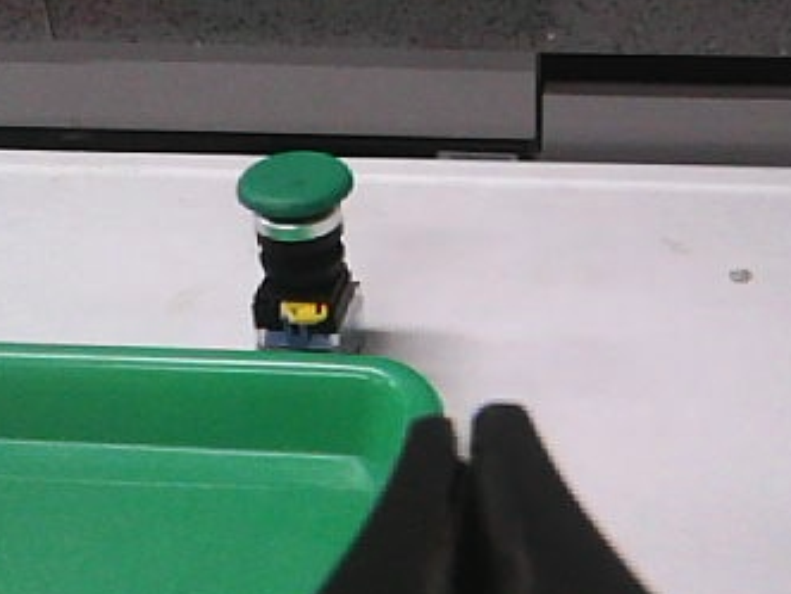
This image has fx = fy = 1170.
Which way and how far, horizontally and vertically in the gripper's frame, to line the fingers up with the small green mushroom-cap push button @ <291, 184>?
Left by 59 mm and down by 65 mm
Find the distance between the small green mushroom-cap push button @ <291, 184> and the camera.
About 382 mm
